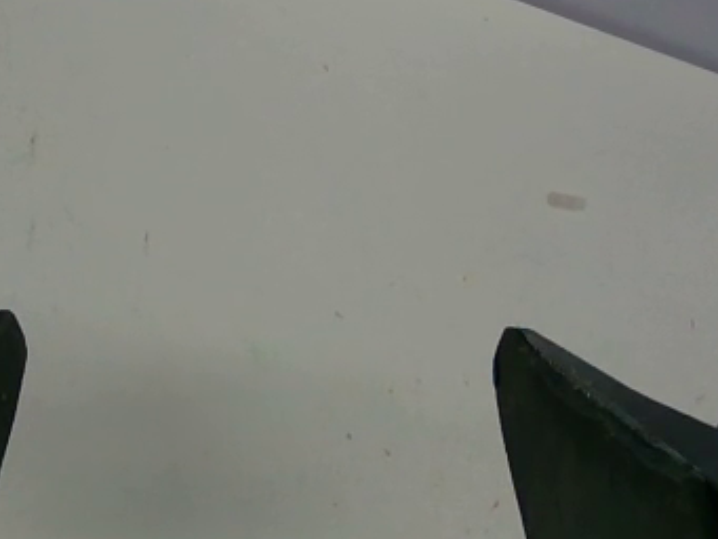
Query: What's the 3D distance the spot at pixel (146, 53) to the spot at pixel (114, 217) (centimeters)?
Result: 12.6 cm.
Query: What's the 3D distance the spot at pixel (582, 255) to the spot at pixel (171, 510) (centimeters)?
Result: 37.3 cm.
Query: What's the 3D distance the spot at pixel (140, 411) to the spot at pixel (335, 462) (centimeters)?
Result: 11.6 cm.
